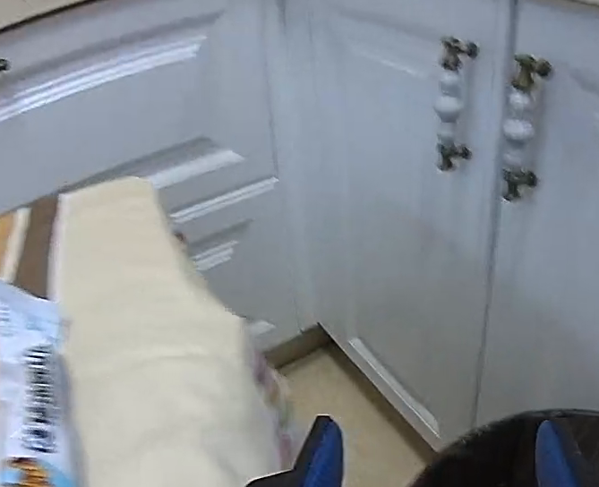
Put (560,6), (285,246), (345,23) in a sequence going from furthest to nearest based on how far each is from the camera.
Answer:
1. (285,246)
2. (345,23)
3. (560,6)

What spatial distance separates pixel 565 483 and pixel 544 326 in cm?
40.3

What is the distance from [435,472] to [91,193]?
32.1 centimetres

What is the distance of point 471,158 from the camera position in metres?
0.461

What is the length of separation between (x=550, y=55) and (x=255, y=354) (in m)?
0.284

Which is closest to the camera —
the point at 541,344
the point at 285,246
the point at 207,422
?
the point at 207,422

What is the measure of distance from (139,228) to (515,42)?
0.297 m

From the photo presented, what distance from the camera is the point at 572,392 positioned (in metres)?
0.441

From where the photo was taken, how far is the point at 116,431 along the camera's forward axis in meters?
0.204

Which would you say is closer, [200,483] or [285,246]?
[200,483]

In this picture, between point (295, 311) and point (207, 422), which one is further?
point (295, 311)

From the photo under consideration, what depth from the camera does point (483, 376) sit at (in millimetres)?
571

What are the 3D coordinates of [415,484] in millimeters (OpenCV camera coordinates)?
(74, 163, 344)

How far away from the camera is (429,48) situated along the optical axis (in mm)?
462

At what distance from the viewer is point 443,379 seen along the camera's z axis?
0.658m

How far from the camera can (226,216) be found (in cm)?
81.1

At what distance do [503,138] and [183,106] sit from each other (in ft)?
1.428

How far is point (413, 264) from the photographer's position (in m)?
0.623

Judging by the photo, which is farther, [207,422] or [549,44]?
[549,44]

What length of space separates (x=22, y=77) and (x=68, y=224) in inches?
13.08

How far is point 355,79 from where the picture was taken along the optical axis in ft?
1.957

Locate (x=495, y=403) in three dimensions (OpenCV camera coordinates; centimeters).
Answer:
(21.4, 17.8, 56.7)

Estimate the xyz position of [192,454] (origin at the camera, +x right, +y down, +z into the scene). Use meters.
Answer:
(-0.042, 0.075, 0.191)
